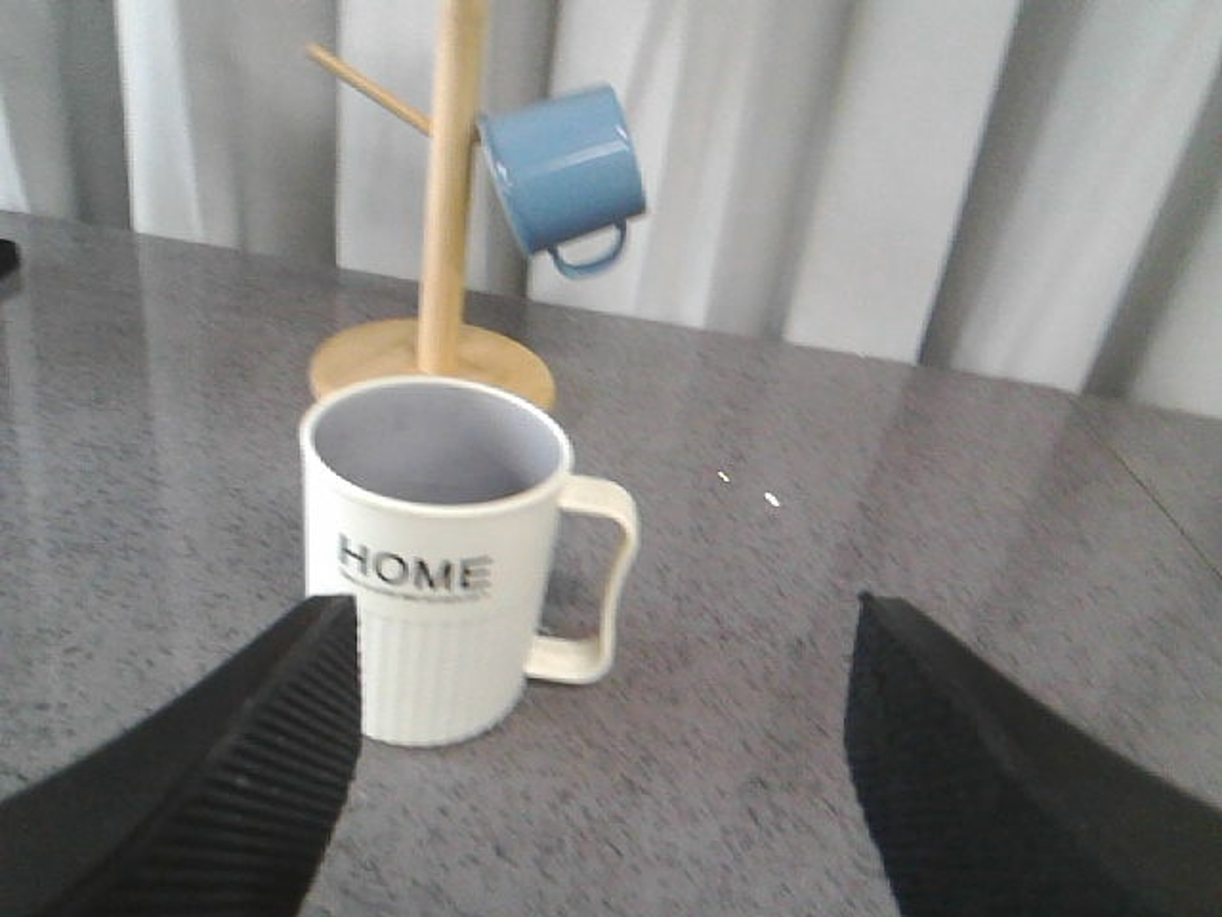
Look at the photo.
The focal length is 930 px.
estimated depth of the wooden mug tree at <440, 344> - 49.8 centimetres.
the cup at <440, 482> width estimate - 10.4 centimetres.
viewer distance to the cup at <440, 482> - 34.0 centimetres.
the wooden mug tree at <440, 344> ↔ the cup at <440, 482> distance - 17.4 centimetres.
